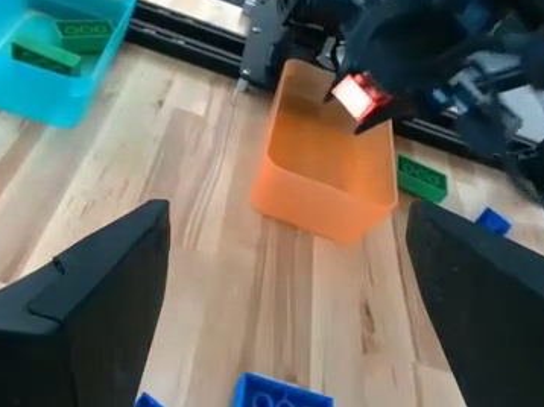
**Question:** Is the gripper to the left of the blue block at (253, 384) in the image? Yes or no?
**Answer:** No.

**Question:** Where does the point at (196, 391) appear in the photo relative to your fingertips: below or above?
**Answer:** Below.

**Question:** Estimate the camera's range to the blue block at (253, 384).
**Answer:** 322 mm.

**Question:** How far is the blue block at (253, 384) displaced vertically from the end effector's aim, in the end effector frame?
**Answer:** 206 mm down.

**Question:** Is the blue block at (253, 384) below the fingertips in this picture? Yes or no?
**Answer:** Yes.

